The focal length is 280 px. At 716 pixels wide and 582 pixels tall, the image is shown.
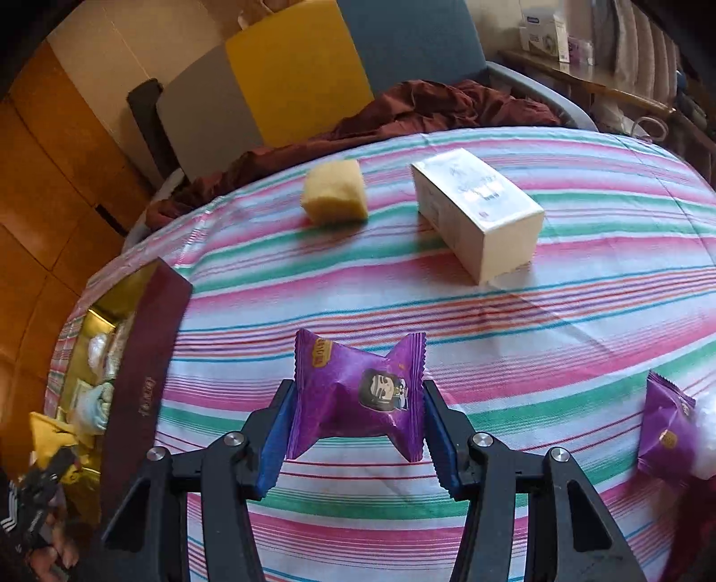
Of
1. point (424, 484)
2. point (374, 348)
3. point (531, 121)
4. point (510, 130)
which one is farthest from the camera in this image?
point (531, 121)

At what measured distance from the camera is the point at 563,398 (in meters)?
0.118

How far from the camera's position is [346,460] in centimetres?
13.8

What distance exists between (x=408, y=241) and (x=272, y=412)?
0.168 meters

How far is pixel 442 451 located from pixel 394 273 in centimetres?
14.1

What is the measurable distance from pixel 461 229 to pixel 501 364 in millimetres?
86

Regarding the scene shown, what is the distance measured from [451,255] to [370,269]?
0.062 metres

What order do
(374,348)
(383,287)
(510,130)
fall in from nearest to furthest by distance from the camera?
1. (374,348)
2. (383,287)
3. (510,130)

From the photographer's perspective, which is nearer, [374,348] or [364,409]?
[364,409]

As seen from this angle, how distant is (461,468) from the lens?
67 mm

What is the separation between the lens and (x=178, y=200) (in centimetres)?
50.5

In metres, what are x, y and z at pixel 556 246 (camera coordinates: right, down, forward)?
(0.156, -0.052, 0.169)

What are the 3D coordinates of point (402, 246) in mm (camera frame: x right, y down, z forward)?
(36, -53, 211)

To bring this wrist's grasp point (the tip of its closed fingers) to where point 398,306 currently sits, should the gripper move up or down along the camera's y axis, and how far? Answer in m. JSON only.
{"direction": "up", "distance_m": 0.041}

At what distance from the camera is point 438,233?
207 mm

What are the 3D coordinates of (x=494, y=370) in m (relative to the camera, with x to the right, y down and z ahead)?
(0.079, 0.033, 0.142)

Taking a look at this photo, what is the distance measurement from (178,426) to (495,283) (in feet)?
0.870

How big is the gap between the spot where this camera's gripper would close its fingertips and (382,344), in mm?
48

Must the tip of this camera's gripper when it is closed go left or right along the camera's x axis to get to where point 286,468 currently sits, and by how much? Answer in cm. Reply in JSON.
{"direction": "left", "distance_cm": 4.4}

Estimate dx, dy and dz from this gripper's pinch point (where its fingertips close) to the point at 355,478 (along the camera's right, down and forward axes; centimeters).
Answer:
(-0.2, 5.3, 0.2)

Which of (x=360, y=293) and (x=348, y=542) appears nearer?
(x=348, y=542)

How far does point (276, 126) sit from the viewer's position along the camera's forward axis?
27.50 inches

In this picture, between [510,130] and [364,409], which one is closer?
[364,409]

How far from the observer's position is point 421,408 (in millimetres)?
101

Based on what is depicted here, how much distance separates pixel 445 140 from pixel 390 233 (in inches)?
7.07

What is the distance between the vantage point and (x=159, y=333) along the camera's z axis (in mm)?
207

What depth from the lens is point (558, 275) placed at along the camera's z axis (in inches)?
6.20
